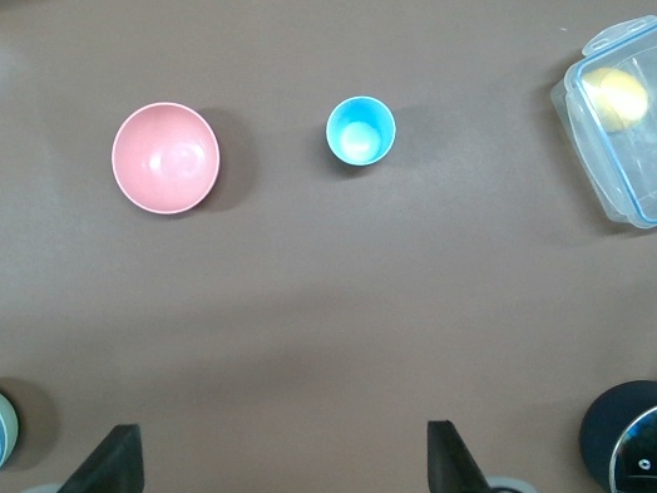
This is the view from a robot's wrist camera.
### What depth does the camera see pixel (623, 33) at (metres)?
0.541 m

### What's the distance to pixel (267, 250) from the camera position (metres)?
0.633 m

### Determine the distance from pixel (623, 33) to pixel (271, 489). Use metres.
0.705 m

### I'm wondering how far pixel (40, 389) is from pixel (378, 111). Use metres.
0.593 m

